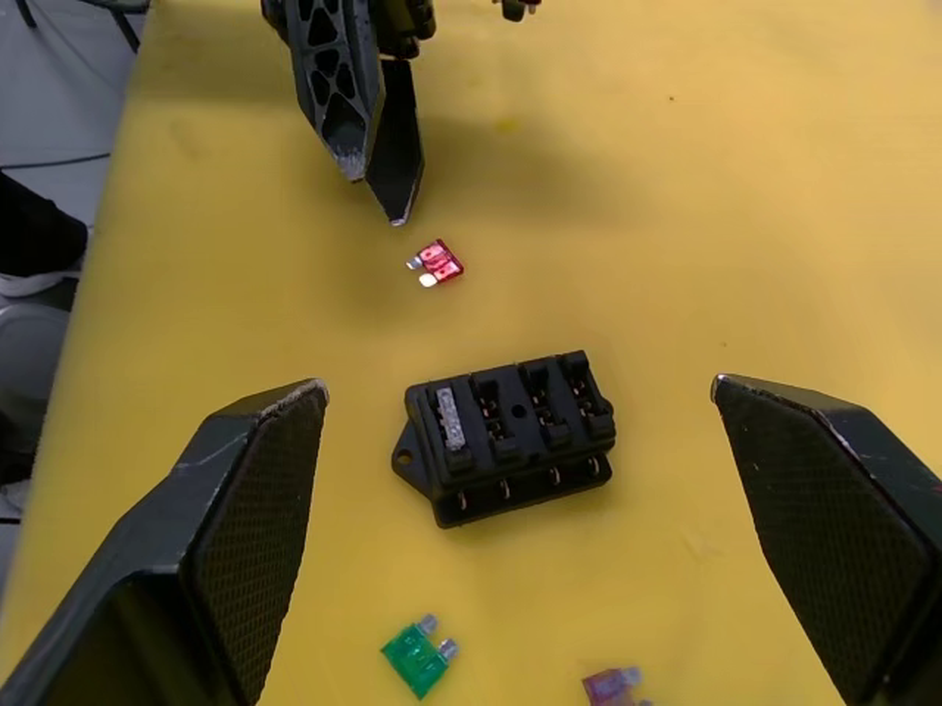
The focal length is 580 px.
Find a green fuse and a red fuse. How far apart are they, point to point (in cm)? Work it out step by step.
Green fuse: pixel (417, 656), depth ≈ 16.9 cm
Red fuse: pixel (437, 265), depth ≈ 24.0 cm
Offset across the image ≈ 12.7 cm
Depth offset = 24.0 - 16.9 = 7.1 cm
Distance = sqrt(offset across the image^2 + depth offset^2) = sqrt(12.7^2 + 7.1^2) = 14.5 cm
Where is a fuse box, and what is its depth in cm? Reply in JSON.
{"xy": [510, 437], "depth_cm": 18.2}
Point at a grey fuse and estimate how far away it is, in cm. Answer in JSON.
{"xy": [455, 425], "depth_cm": 18.3}
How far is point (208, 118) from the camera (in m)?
0.262
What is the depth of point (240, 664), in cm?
6.5
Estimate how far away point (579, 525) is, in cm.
20.2
